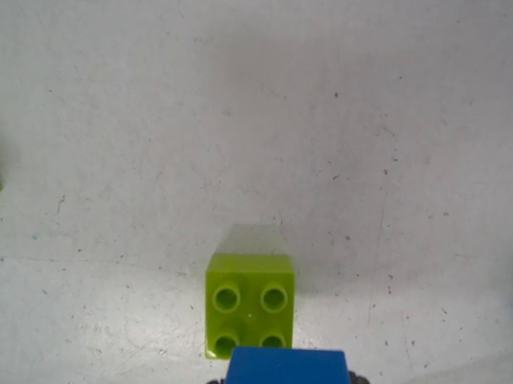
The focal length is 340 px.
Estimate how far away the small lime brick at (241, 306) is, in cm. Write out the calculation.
Actual span ≈ 3.0 cm
Opposite edges: (206, 306), (293, 306)
Apparent span = 293 - 206 = 87 px
Depth = focal length · actual span / apparent span = 340 · 3.0 / 87 = 11.7 cm
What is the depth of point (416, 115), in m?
0.132
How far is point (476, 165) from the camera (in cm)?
13.7
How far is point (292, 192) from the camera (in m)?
0.133
